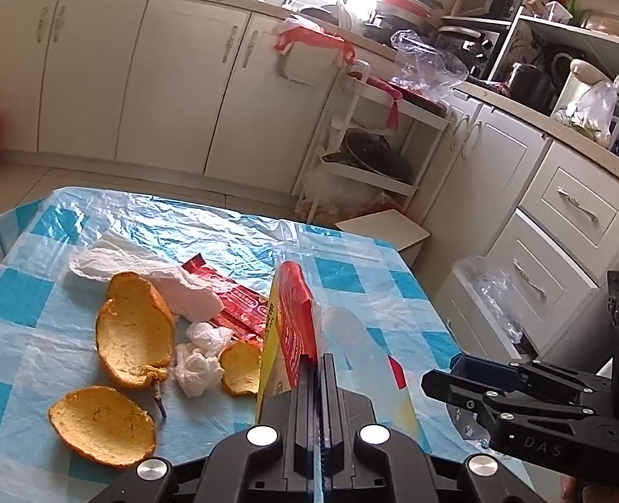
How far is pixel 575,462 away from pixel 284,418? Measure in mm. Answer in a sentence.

They're about 142 millimetres apart.

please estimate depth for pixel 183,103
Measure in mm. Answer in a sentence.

Pixel 183,103 sits about 1149 millimetres away.

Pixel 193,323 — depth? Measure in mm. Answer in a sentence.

Pixel 193,323 sits about 273 millimetres away.

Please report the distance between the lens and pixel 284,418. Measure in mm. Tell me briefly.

Maybe 86 millimetres.

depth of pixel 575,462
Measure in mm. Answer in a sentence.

It's about 106 millimetres away.

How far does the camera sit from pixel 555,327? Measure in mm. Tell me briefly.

About 656 millimetres.

